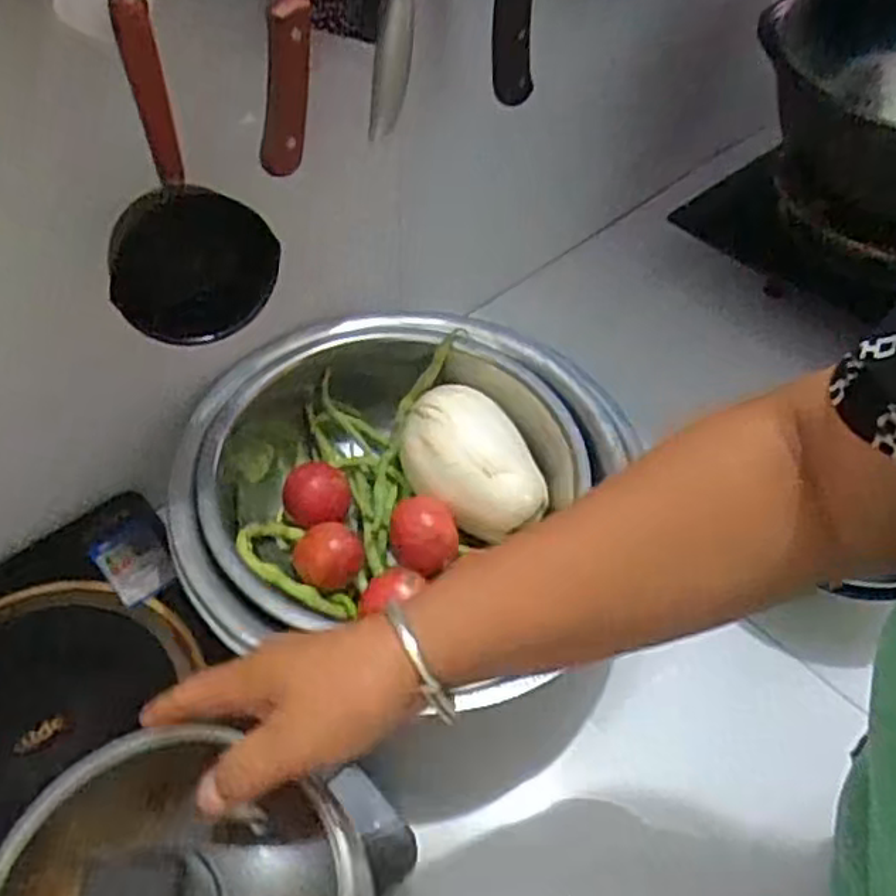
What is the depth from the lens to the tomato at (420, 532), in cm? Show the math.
Edges: (424, 495), (424, 577)
Physical size parallel to the image plane: about 6.3 cm
Size in the image = 577 - 495 = 82 px
Focal length: about 830 px
Depth = focal length * physical size / size in the image = 830 * 6.3 / 82 = 63.8 cm
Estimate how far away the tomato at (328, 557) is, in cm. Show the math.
Edges: (292, 557), (363, 557)
Physical size parallel to the image plane: about 5.4 cm
Size in the image = 363 - 292 = 71 px
Depth = focal length * physical size / size in the image = 830 * 5.4 / 71 = 63.1 cm
